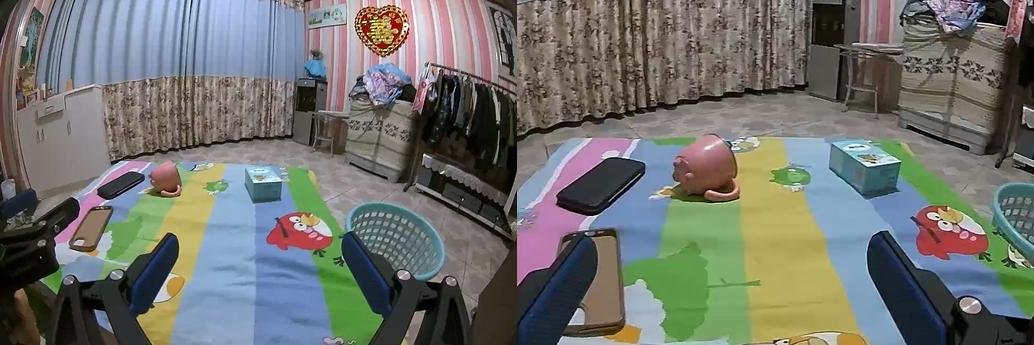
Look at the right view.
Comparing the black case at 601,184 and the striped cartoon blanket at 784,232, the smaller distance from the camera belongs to the striped cartoon blanket.
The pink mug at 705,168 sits 45.2 cm from the camera.
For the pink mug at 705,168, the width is 9.1 cm.
